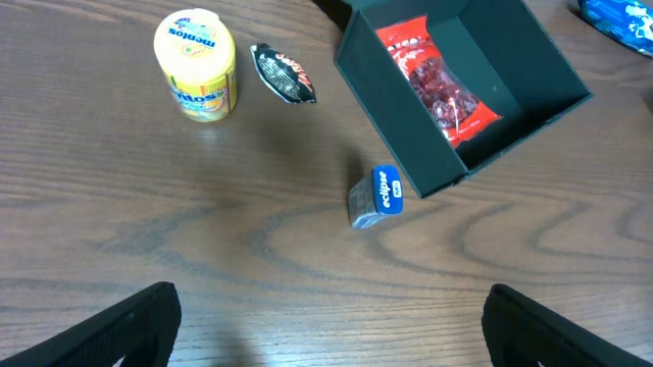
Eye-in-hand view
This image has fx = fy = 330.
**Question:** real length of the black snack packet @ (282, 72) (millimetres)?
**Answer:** About 84 millimetres.

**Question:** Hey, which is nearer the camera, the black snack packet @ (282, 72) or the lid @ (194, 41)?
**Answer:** The lid.

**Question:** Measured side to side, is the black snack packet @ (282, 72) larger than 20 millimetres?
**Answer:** Yes.

